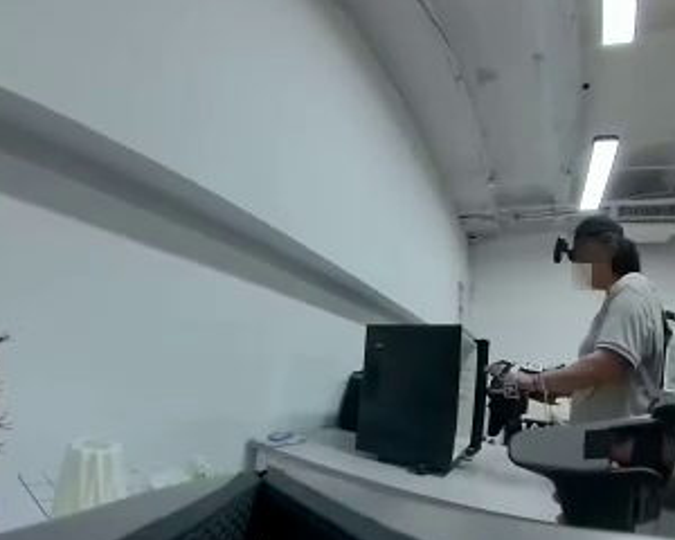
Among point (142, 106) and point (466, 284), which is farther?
point (466, 284)

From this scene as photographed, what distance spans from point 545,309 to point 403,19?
367.8cm

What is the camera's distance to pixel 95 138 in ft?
1.951

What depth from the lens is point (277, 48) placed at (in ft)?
3.891

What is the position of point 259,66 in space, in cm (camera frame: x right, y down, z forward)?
(-23.9, -70.8, 107.8)

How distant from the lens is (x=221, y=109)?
35.60 inches

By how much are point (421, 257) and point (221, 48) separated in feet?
6.622

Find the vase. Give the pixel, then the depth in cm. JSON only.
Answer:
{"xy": [91, 475], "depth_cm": 18.6}

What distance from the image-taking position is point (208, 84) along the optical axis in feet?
2.839

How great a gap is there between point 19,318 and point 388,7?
244.3cm

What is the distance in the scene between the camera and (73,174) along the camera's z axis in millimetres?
645

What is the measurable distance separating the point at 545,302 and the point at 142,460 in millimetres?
4686

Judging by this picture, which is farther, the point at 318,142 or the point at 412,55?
the point at 412,55

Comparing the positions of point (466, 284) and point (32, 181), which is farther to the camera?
point (466, 284)

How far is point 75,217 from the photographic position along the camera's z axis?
2.118ft

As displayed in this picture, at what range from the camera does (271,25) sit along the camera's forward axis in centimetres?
115.8

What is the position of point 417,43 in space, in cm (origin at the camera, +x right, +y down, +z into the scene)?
(58.4, -153.1, 216.5)

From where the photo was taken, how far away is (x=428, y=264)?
9.134ft
